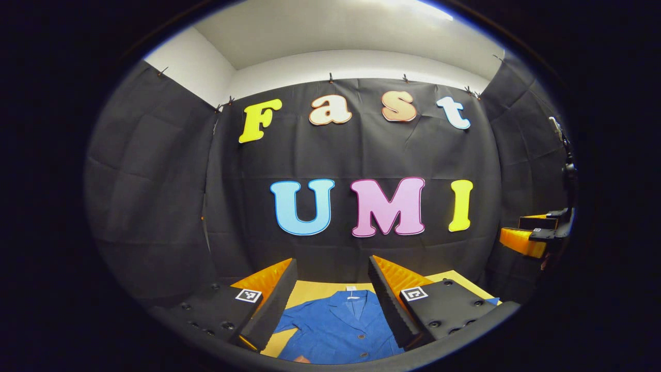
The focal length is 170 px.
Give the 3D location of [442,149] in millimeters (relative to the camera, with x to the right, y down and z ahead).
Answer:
(588, -244, 697)

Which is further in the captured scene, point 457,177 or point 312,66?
point 312,66

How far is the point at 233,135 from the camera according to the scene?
2.910ft

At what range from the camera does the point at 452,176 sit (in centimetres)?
68.3

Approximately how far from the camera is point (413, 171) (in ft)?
2.378

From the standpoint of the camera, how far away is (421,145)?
0.723 metres

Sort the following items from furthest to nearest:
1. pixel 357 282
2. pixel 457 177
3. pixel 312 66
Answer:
1. pixel 312 66
2. pixel 357 282
3. pixel 457 177

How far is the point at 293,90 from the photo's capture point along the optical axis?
0.876 metres

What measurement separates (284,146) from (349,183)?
0.415 m

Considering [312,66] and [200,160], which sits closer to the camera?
[200,160]

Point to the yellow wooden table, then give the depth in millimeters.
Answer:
(310,292), 670 millimeters

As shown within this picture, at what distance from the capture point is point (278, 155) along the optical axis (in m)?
0.847

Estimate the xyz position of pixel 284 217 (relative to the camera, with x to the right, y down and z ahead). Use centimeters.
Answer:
(-23.8, 16.0, 82.5)

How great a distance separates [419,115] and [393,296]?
96.9 centimetres

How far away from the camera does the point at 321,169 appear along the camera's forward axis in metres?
0.826

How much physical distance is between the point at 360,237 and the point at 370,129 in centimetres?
61.7

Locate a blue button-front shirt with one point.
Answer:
[335, 328]

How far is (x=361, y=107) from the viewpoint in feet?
2.643

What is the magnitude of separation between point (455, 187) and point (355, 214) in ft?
1.818
